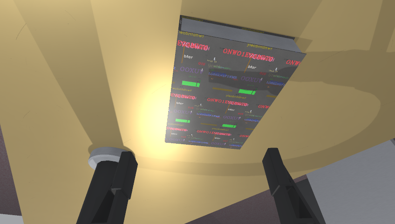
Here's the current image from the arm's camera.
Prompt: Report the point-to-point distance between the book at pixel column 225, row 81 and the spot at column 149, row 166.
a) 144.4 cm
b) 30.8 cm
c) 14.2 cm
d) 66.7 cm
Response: b) 30.8 cm

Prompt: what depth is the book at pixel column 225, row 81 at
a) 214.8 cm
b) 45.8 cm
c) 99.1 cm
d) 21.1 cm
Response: d) 21.1 cm

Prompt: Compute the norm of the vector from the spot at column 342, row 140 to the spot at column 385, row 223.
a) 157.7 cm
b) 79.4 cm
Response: a) 157.7 cm

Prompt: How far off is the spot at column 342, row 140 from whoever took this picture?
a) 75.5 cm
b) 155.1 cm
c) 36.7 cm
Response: c) 36.7 cm

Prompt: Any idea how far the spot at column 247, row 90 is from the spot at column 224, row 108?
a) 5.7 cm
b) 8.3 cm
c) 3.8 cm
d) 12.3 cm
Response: c) 3.8 cm

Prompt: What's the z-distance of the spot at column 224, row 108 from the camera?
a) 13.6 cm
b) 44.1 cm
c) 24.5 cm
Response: c) 24.5 cm

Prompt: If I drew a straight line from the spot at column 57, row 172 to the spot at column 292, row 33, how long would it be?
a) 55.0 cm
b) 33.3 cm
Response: a) 55.0 cm

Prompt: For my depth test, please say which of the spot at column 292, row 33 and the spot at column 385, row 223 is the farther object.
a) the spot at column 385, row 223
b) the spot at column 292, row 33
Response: a) the spot at column 385, row 223

